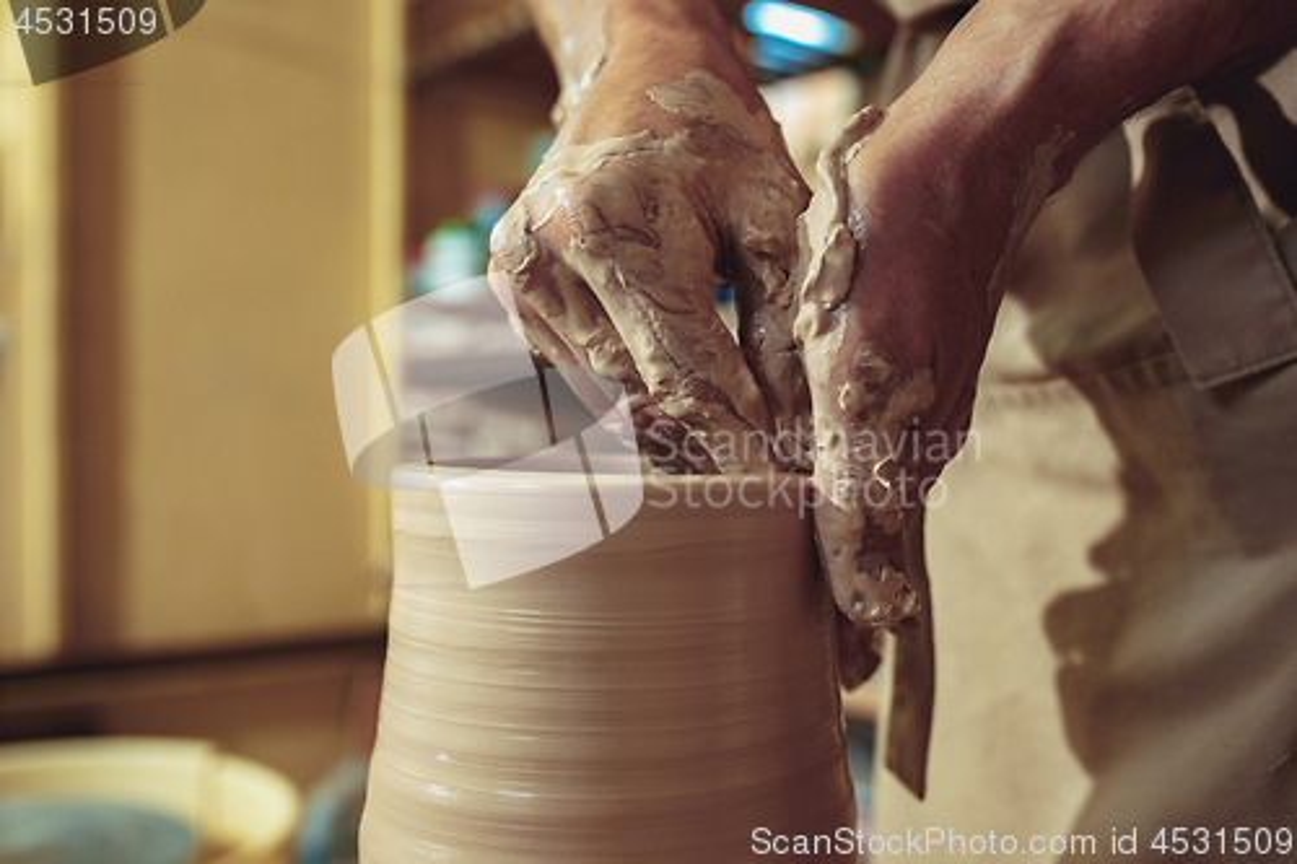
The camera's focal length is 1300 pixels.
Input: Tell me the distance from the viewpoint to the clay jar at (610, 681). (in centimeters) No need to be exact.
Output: Around 42 cm.
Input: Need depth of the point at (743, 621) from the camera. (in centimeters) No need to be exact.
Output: I'd say 44 cm.
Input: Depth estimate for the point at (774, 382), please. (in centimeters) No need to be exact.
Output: That's 48 cm.
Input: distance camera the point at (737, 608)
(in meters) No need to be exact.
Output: Its depth is about 0.43 m.
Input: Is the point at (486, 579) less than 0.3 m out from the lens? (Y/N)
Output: N
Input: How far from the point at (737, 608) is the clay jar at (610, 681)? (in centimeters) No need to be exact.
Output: It's about 5 cm.
